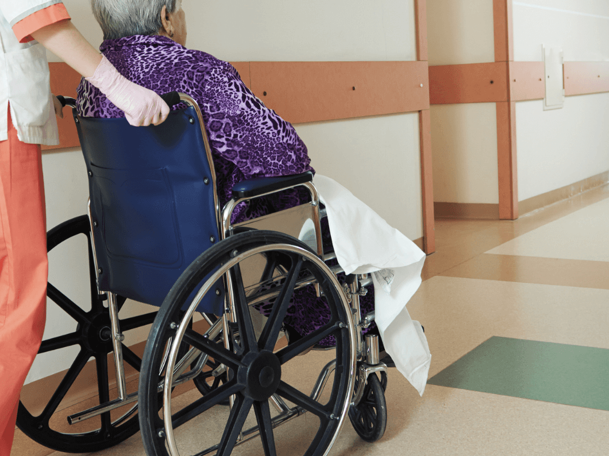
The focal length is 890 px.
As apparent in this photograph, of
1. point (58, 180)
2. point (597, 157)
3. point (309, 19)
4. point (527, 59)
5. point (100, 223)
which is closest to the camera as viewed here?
point (100, 223)

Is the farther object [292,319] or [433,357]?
[433,357]

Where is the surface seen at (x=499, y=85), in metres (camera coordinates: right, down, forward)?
(1.15, -0.85, 5.48)

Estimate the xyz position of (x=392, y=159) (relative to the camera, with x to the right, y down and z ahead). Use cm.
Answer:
(40, -32, 419)

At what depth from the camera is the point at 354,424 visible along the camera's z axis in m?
2.16

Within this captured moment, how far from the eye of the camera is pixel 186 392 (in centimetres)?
263

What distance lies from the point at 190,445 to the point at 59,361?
1.60 ft

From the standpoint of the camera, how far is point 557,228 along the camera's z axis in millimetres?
5236

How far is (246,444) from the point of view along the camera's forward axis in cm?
220

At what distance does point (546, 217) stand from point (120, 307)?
408cm

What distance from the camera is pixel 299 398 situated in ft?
5.92

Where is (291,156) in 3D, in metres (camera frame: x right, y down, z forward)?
(-0.03, -0.15, 1.87)

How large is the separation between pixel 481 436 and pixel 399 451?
0.69ft

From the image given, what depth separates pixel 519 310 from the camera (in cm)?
333

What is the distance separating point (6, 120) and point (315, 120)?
2082mm

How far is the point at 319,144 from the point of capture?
3582mm

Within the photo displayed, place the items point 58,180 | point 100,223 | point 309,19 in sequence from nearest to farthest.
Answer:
1. point 100,223
2. point 58,180
3. point 309,19

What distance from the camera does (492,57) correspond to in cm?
549

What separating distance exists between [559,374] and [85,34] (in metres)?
1.66

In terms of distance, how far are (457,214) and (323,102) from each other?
247 centimetres

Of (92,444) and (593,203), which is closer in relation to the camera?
(92,444)

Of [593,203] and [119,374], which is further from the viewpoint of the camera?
[593,203]

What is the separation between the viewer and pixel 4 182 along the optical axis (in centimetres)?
152
